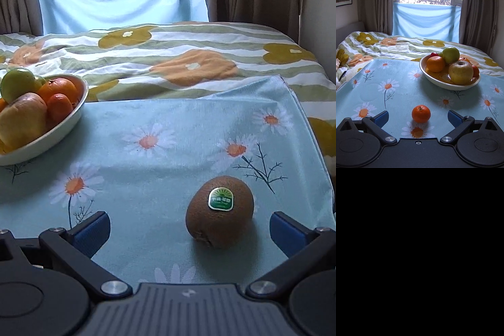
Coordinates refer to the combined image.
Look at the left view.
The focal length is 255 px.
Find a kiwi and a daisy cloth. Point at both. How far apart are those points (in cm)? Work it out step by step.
Kiwi: at (219, 211), depth ≈ 18.0 cm
Daisy cloth: at (150, 162), depth ≈ 26.7 cm
Gap across the image ≈ 7.0 cm
Depth gap = 26.7 − 18.0 = 8.7 cm
Straight-line distance = √(gap across the image² + depth gap²) = √(7.0² + 8.7²) = 11.2 cm
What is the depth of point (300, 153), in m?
0.258
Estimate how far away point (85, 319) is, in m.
0.044
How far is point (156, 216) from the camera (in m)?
0.220
